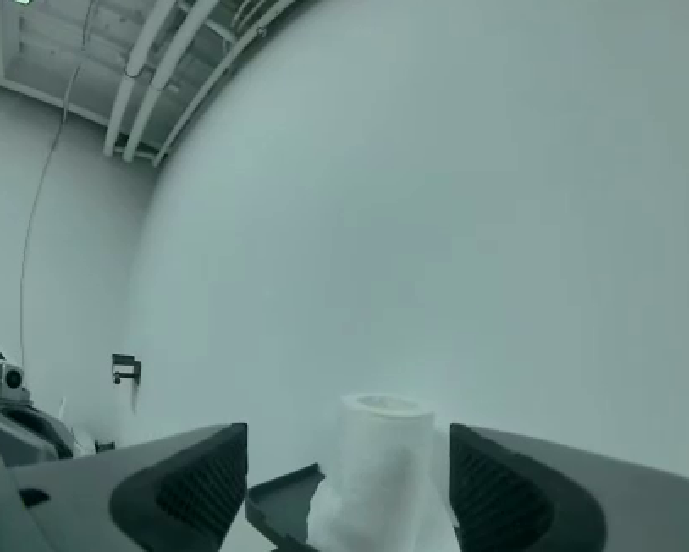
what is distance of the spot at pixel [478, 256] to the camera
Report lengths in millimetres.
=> The camera is 192 millimetres from the spot at pixel [478, 256].
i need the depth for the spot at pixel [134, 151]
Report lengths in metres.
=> Its depth is about 1.595 metres.
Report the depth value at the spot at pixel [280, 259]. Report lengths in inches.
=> 14.1 inches.
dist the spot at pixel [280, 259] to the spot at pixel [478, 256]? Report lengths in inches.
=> I'd say 10.2 inches.
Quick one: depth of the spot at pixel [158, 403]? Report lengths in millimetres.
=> Close to 582 millimetres.
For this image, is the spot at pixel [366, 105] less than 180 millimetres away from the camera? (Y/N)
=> N
